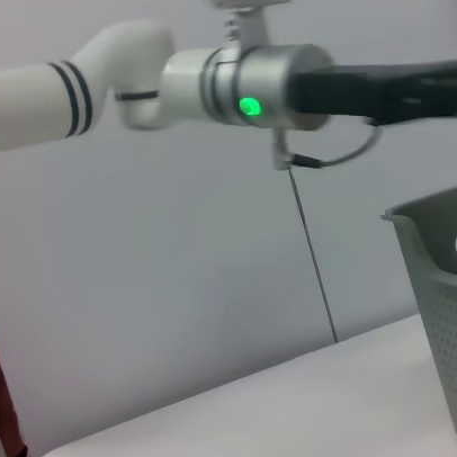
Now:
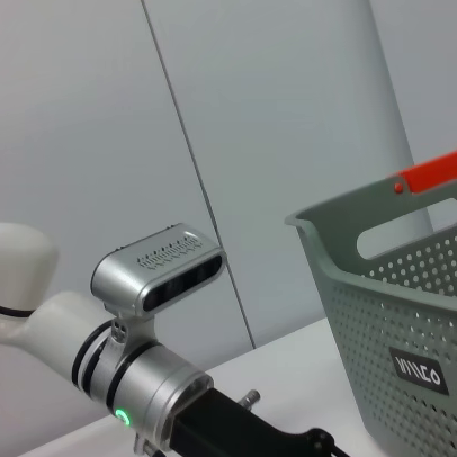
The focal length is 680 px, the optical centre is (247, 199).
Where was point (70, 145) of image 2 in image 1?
[165, 131]
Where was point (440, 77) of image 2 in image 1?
out of view
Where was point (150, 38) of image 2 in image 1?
hidden
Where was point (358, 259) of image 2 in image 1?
[456, 259]
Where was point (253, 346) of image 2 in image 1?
[336, 339]
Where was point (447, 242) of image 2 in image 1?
out of view
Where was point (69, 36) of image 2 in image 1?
[169, 24]
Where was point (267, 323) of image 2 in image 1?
[352, 318]
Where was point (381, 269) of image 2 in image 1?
out of view
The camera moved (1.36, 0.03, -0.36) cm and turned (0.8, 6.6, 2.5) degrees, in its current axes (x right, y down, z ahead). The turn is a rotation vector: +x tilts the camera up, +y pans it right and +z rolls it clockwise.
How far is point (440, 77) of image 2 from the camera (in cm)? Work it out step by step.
Match in image 1: out of view, so can't triangulate
Estimated depth ≈ 82.2 cm
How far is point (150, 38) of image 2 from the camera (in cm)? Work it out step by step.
Match in image 1: hidden, so can't triangulate
Estimated depth ≈ 82.7 cm
